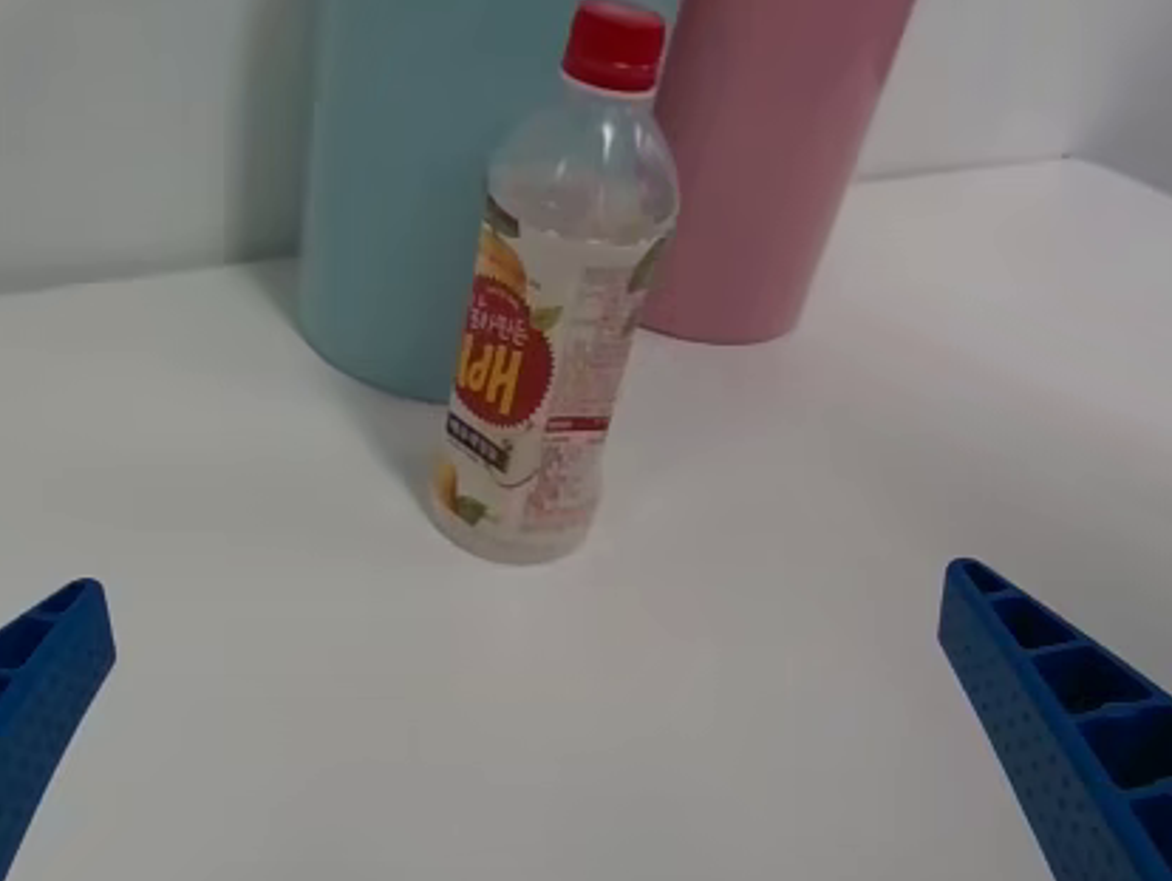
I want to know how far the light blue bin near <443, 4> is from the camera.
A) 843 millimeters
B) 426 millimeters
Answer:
B
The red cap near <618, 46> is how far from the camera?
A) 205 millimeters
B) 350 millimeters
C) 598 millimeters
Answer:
B
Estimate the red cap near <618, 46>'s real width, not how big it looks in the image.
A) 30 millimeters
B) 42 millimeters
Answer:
A
